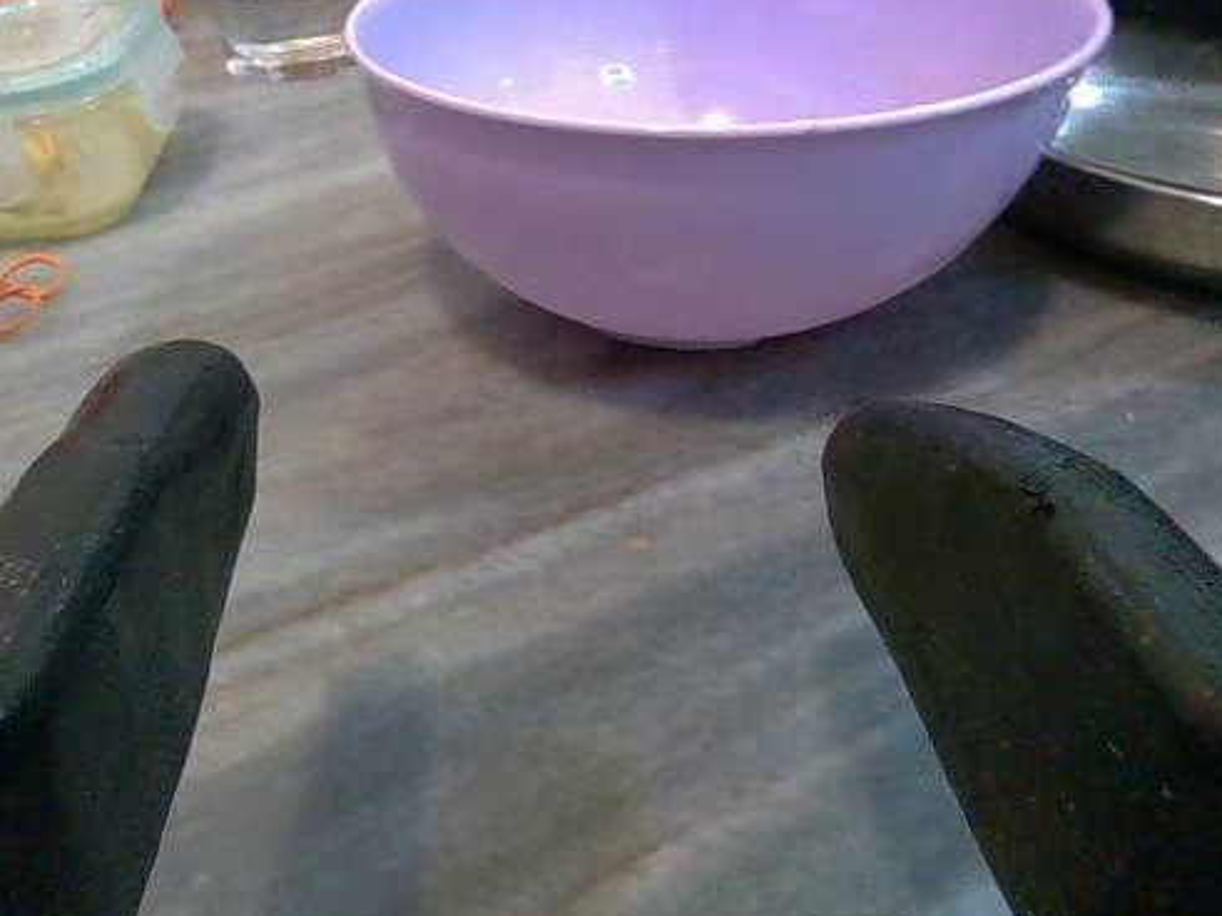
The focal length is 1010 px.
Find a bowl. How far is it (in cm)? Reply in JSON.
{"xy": [807, 180], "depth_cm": 14.8}
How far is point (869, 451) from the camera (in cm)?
9.9
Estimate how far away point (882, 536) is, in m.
0.096
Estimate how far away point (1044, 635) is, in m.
0.071
